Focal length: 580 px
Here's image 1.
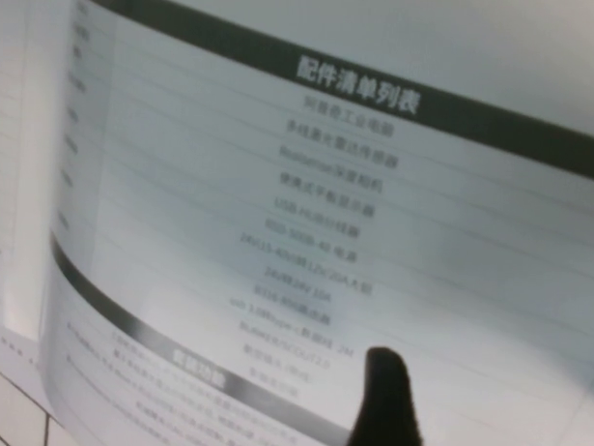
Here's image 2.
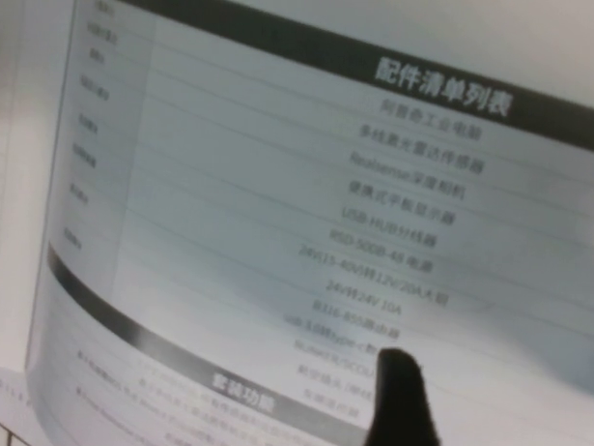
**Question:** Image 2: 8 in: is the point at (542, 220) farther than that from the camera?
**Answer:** No.

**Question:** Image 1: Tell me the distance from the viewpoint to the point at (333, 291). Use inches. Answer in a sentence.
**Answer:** I'd estimate 5 in.

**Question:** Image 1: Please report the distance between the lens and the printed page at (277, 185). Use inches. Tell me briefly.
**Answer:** Maybe 5 in.

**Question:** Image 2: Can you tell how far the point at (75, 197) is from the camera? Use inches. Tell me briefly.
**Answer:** Depth: 6 in.

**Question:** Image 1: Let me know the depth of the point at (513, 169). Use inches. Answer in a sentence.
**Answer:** I'd estimate 4 in.

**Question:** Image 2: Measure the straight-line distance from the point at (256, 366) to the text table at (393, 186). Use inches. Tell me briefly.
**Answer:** Close to 2 in.

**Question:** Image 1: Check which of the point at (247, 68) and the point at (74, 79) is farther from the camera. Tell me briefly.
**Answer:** Looks like the point at (74, 79).

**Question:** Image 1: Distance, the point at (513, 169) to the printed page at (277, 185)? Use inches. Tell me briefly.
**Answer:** Straight line: 2 in.

